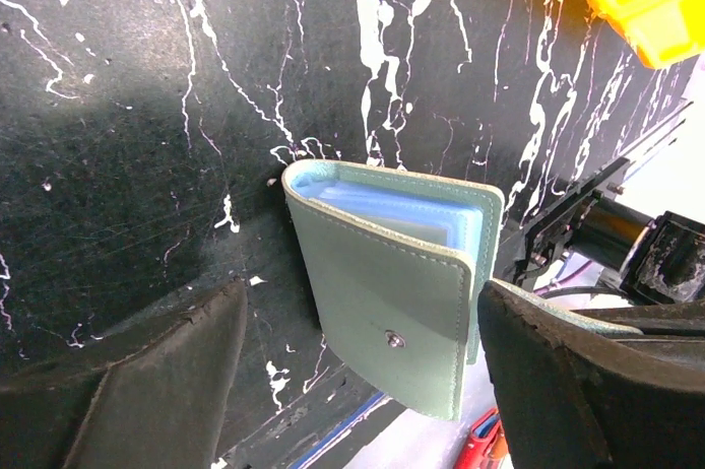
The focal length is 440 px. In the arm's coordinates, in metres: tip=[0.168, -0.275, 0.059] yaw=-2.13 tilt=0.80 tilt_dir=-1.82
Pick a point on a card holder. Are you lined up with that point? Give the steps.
Card holder: at (402, 275)
Spot straight below the gripper: (329, 259)
Error right in the picture ≈ 0.007 m
Error up in the picture ≈ 0.008 m (measured in the arm's xy plane; from this camera angle, the point appears below the landing spot)
Picture right, in the arm's axes = (cos(yaw), sin(yaw)) = (cos(-2.13), sin(-2.13)) = (-0.531, -0.848)
Picture up, in the arm's axes = (-sin(yaw), cos(yaw)) = (0.848, -0.531)
Move = error right × picture right + error up × picture up = 0.007 × (-0.531, -0.848) + 0.008 × (0.848, -0.531) = (0.003, -0.010) m
Target = tip + move = (0.168, -0.275) + (0.003, -0.010) = (0.171, -0.285) m
Length of the move = √(0.003² + (-0.010)²) = 0.010 m
Lined up (within 0.02 m)? 0.010 < 0.02, so yes
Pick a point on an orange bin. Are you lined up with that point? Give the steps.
Orange bin: at (639, 4)
Spot straight below the gripper: (329, 259)
Error right in the picture ≈ 0.182 m
Error up in the picture ≈ 0.065 m
Picture right, in the arm's axes = (cos(yaw), sin(yaw)) = (cos(-2.13), sin(-2.13)) = (-0.531, -0.848)
Picture up, in the arm's axes = (-sin(yaw), cos(yaw)) = (0.848, -0.531)
Move = error right × picture right + error up × picture up = 0.182 × (-0.531, -0.848) + 0.065 × (0.848, -0.531) = (-0.042, -0.189) m
Target = tip + move = (0.168, -0.275) + (-0.042, -0.189) = (0.126, -0.464) m
Length of the move = √((-0.042)² + (-0.189)²) = 0.194 m
Lined up (within 0.02 m)? 0.194 ≥ 0.02, so no
